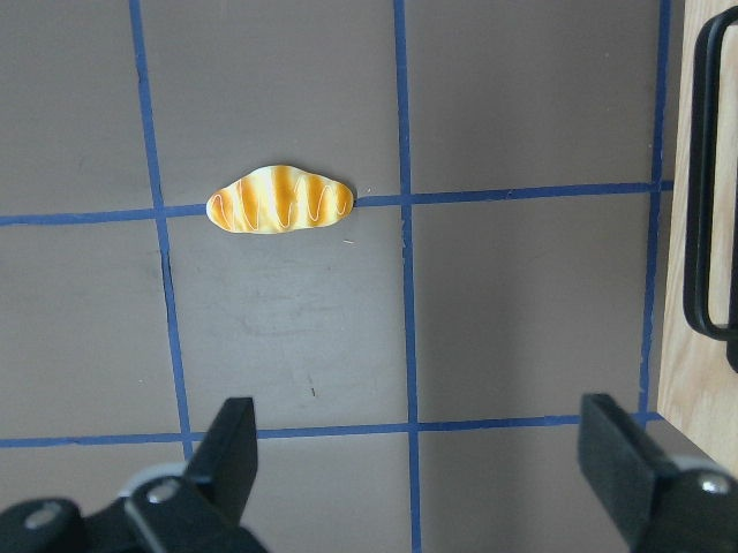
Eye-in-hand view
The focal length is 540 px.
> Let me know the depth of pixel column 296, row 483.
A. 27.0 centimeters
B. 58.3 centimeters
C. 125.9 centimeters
B
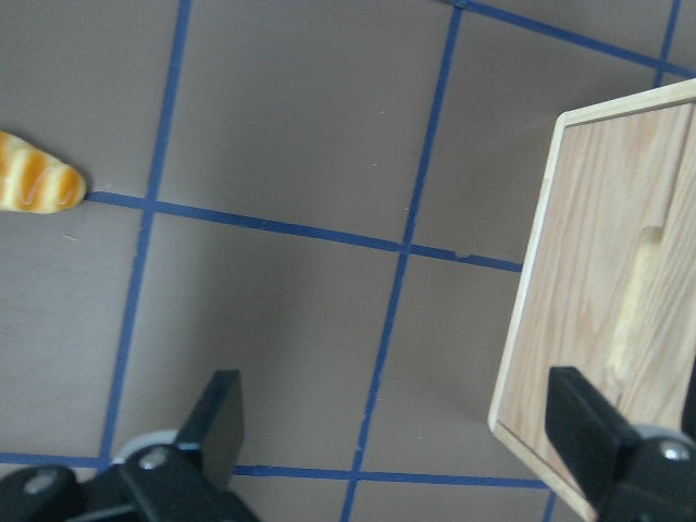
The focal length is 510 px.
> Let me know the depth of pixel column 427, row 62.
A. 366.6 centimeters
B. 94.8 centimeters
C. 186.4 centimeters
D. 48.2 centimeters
D
